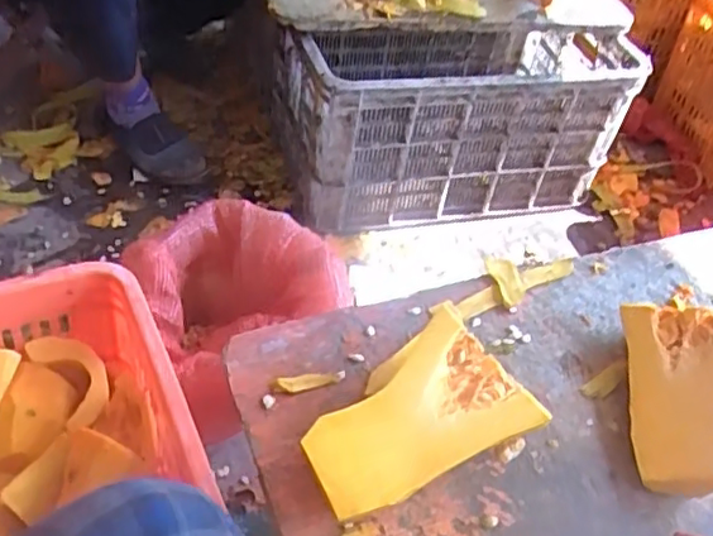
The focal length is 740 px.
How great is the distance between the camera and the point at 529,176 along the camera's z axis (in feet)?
3.837

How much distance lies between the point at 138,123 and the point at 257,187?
213 millimetres

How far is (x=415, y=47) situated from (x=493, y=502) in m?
0.924

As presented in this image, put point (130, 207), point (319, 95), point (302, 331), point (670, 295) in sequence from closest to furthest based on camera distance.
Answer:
point (302, 331) < point (670, 295) < point (319, 95) < point (130, 207)

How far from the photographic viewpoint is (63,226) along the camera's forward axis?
3.448ft

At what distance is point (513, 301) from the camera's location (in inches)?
25.95

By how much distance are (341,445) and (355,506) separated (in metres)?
0.039

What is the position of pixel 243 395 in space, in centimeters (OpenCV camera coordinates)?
(-8.6, 9.7, 56.3)

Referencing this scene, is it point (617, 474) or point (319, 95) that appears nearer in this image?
point (617, 474)

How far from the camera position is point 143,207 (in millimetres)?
1121

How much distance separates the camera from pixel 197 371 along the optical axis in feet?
2.457

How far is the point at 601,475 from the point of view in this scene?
1.783 feet

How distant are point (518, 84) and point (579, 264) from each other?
40.7 centimetres

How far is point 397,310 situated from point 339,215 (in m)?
0.498

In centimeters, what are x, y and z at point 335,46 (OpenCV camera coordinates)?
(-3.4, -36.7, 122.4)

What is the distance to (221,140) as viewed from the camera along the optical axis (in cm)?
123.7

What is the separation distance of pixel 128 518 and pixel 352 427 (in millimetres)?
194

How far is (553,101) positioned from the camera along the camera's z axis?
42.25 inches

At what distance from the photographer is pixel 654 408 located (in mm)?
560

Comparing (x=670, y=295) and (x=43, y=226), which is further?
(x=43, y=226)

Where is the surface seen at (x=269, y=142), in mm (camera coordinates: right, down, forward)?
(-144, -210, 1235)

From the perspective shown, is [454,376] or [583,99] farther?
[583,99]

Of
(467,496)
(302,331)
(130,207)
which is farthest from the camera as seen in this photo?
(130,207)
